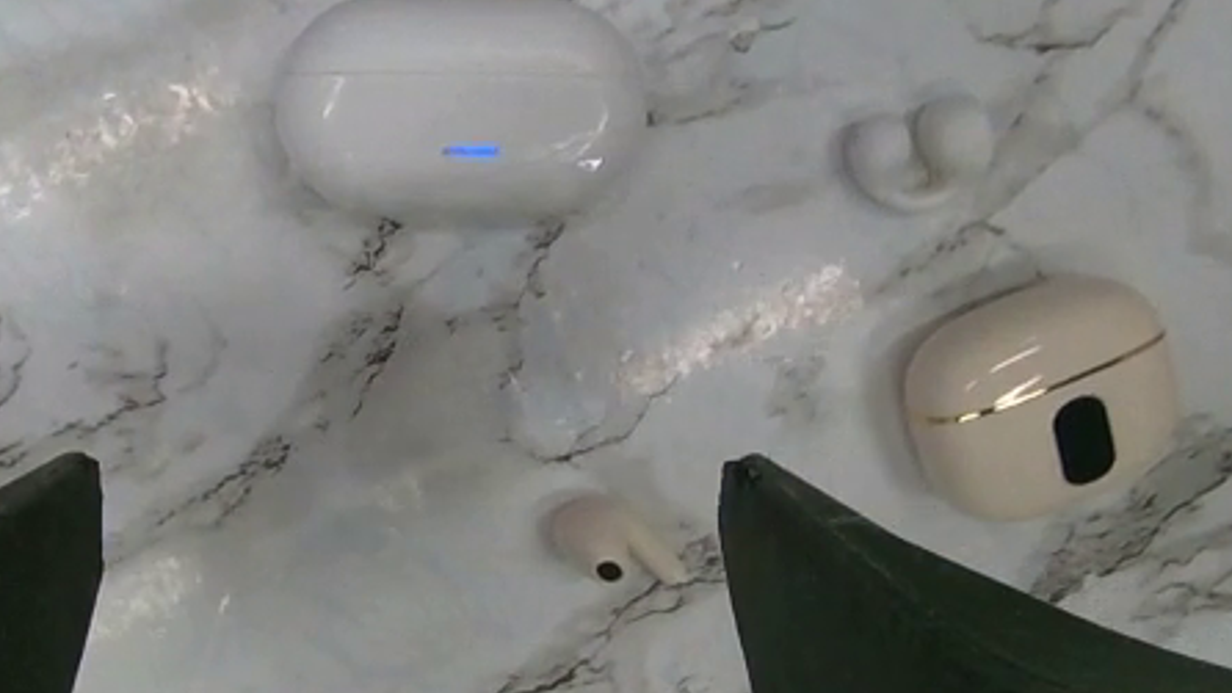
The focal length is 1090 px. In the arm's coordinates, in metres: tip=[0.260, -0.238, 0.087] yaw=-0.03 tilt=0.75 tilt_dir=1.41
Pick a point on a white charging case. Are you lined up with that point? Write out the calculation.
White charging case: at (446, 109)
Going straight down, the gripper lands at: (386, 386)
Gap right in the picture ≈ 0.010 m
Gap up in the picture ≈ 0.053 m
Picture right, in the arm's axes = (cos(yaw), sin(yaw)) = (cos(-0.03), sin(-0.03)) = (1.000, -0.030)
Picture up, in the arm's axes = (-sin(yaw), cos(yaw)) = (0.030, 1.000)
Move = gap right · picture right + gap up · picture up = 0.010 · (1.000, -0.030) + 0.053 · (0.030, 1.000) = (0.012, 0.053) m
Goal = tip + move = (0.260, -0.238) + (0.012, 0.053) = (0.272, -0.185) m
Length of the move = √(0.012² + 0.053²) = 0.054 m
Lined up (within 0.02 m)? 0.054 ≥ 0.02, so no
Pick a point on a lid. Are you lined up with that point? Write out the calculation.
Lid: at (1053, 329)
Going straight down, the gripper lands at: (386, 386)
Gap right in the picture ≈ 0.131 m
Gap up in the picture ≈ 0.011 m
Picture right, in the arm's axes = (cos(yaw), sin(yaw)) = (cos(-0.03), sin(-0.03)) = (1.000, -0.030)
Picture up, in the arm's axes = (-sin(yaw), cos(yaw)) = (0.030, 1.000)
Move = gap right · picture right + gap up · picture up = 0.131 · (1.000, -0.030) + 0.011 · (0.030, 1.000) = (0.131, 0.007) m
Goal = tip + move = (0.260, -0.238) + (0.131, 0.007) = (0.391, -0.231) m
Length of the move = √(0.131² + 0.007²) = 0.131 m
Lined up (within 0.02 m)? 0.131 ≥ 0.02, so no
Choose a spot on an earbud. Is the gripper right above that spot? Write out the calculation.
Earbud: at (912, 161)
Going straight down, the gripper lands at: (386, 386)
Gap right in the picture ≈ 0.108 m
Gap up in the picture ≈ 0.044 m
Picture right, in the arm's axes = (cos(yaw), sin(yaw)) = (cos(-0.03), sin(-0.03)) = (1.000, -0.030)
Picture up, in the arm's axes = (-sin(yaw), cos(yaw)) = (0.030, 1.000)
Move = gap right · picture right + gap up · picture up = 0.108 · (1.000, -0.030) + 0.044 · (0.030, 1.000) = (0.109, 0.041) m
Goal = tip + move = (0.260, -0.238) + (0.109, 0.041) = (0.369, -0.197) m
Length of the move = √(0.109² + 0.041²) = 0.116 m
Lined up (within 0.02 m)? 0.116 ≥ 0.02, so no
